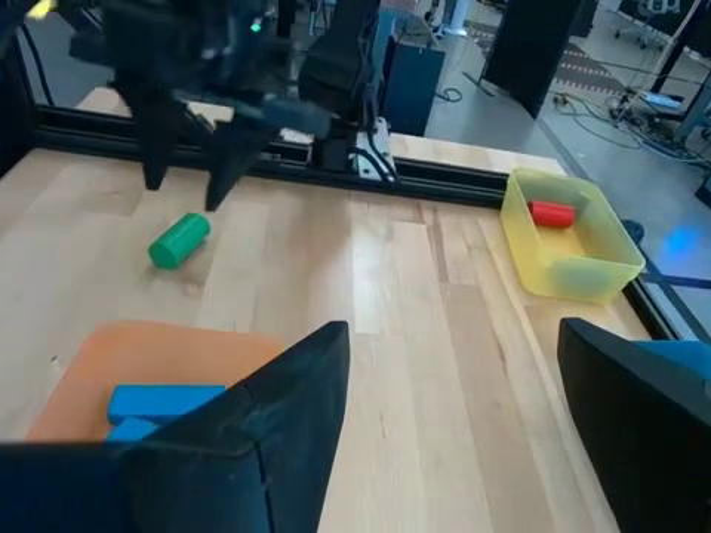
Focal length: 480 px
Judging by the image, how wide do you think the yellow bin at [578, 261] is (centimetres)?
~16 cm.

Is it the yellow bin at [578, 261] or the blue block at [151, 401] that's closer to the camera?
The blue block.

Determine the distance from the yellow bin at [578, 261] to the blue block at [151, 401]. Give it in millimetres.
~417 mm.

